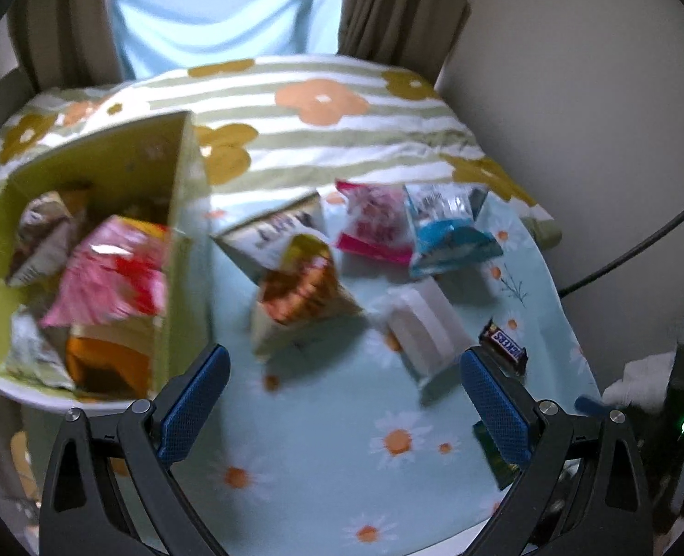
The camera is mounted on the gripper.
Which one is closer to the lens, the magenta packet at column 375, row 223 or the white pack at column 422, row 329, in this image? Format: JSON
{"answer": "white pack"}
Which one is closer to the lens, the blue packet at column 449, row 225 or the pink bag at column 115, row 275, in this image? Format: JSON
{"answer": "pink bag"}
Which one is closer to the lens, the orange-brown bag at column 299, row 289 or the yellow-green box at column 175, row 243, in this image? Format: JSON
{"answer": "yellow-green box"}
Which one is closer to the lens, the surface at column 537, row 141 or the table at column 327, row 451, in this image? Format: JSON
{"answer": "table at column 327, row 451"}
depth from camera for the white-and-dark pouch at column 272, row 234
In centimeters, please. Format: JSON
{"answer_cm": 23.6}
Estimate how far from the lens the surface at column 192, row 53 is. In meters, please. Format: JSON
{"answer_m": 0.900}
